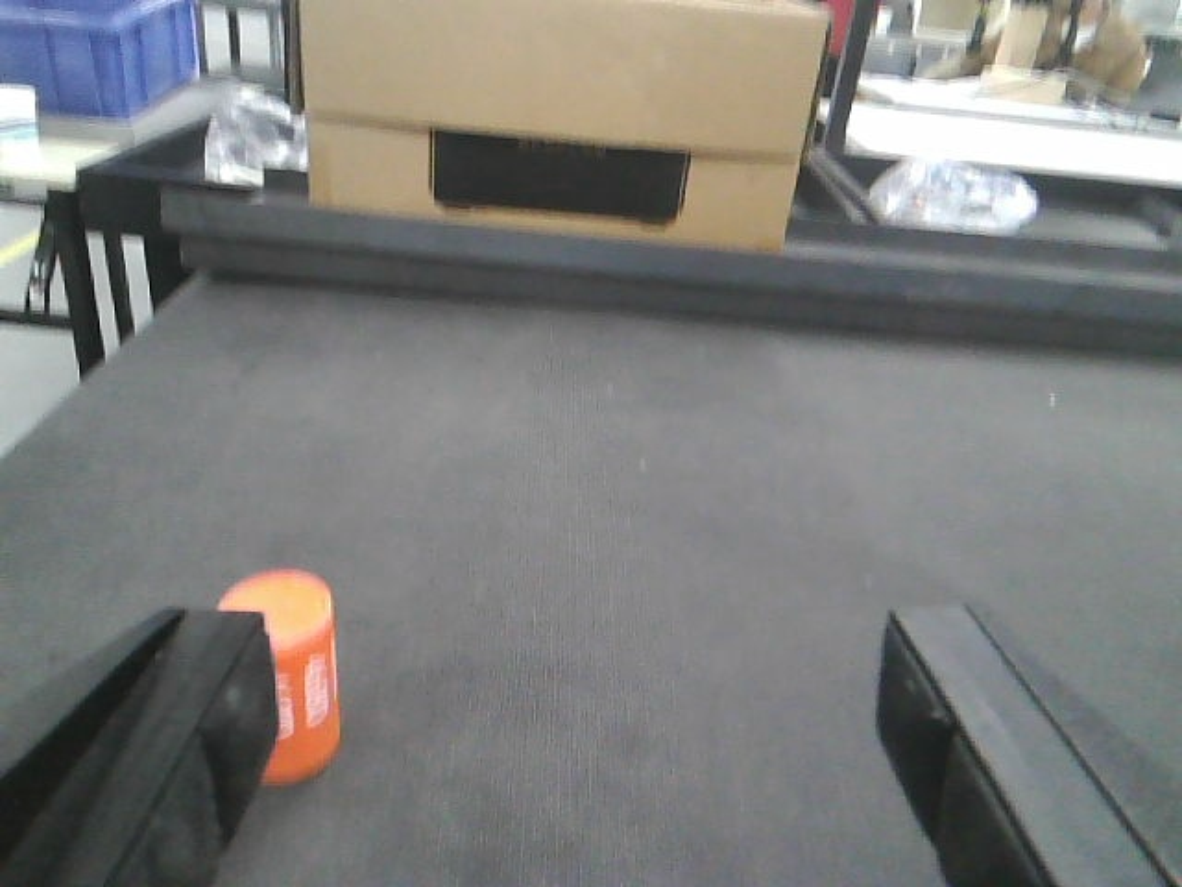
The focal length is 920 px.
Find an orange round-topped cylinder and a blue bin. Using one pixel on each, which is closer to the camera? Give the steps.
Orange round-topped cylinder: at (292, 599), depth ≈ 38.8 cm
Blue bin: at (96, 56), depth ≈ 136.1 cm
Compare the depths: 38.8 < 136.1
Closer to the camera: orange round-topped cylinder
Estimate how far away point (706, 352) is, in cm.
84.7
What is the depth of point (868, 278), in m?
0.892
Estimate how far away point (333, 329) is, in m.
0.816
